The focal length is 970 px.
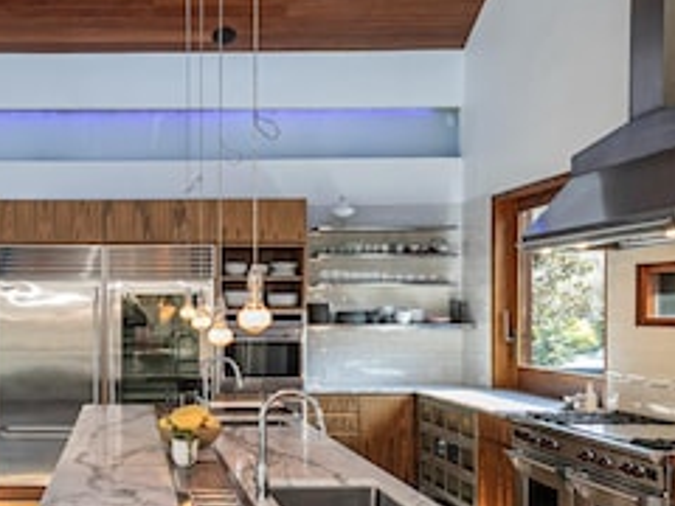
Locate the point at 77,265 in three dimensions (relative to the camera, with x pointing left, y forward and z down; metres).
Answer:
(2.05, 7.47, 0.09)

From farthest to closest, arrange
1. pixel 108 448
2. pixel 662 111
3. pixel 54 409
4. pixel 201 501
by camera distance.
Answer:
pixel 54 409 → pixel 662 111 → pixel 108 448 → pixel 201 501

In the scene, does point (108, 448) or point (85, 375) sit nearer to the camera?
point (108, 448)

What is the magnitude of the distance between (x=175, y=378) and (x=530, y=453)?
10.5ft

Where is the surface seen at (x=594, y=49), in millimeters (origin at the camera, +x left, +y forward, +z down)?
(-1439, 6210, -1163)

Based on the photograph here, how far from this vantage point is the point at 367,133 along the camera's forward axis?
8668mm

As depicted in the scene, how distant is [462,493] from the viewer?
263 inches

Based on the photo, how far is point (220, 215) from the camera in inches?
299

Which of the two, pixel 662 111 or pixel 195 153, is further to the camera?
pixel 195 153

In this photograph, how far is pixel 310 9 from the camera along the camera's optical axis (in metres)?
7.90

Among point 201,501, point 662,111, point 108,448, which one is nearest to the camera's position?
point 201,501

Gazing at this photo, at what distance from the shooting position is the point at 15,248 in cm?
740

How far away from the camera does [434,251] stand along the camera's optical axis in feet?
27.5

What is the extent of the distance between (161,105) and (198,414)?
5104 millimetres

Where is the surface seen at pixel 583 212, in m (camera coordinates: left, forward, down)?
(-1.19, 5.23, -0.19)

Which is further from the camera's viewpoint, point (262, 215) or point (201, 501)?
point (262, 215)

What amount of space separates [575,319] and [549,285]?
0.46 meters

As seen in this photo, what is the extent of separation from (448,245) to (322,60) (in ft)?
6.19

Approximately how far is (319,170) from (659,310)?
3.51 metres

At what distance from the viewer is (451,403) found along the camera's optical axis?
6.91 metres

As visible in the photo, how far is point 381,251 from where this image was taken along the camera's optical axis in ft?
27.2

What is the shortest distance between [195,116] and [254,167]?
0.67 m

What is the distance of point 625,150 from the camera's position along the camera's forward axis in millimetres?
5235
